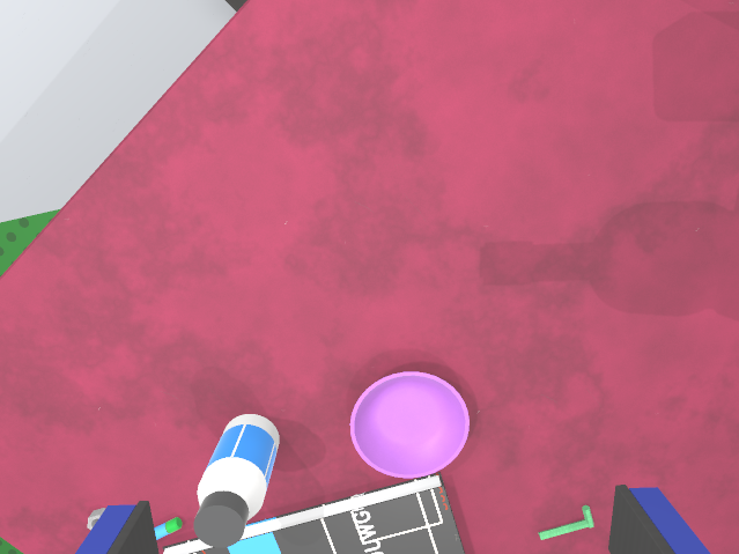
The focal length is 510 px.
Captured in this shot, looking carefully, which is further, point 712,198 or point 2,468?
point 2,468

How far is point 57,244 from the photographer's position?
35.2 cm

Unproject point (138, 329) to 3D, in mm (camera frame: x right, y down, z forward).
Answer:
(-167, 38, 369)

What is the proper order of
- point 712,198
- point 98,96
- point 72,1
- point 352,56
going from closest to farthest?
1. point 352,56
2. point 712,198
3. point 72,1
4. point 98,96

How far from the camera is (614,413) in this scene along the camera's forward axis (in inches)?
15.45

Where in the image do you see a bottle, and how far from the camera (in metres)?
(236, 480), 0.319 metres

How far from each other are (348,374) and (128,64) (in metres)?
0.51

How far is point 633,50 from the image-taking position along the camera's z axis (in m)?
0.33

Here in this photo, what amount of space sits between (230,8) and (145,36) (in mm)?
183

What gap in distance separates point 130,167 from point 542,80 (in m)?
0.28

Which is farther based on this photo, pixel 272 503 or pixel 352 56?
pixel 272 503

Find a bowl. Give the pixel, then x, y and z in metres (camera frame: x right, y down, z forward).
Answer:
[409, 425], at (0.031, 0.112, 0.388)

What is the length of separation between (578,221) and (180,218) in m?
0.27

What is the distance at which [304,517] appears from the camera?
1.319 ft

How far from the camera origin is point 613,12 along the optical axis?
32.0 centimetres

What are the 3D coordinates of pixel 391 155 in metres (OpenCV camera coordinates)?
(0.015, -0.081, 0.340)

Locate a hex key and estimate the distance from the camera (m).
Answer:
(570, 526), 0.413 m

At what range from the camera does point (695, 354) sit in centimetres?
38.1

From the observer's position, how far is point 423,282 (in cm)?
36.3

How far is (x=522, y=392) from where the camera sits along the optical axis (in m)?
0.39
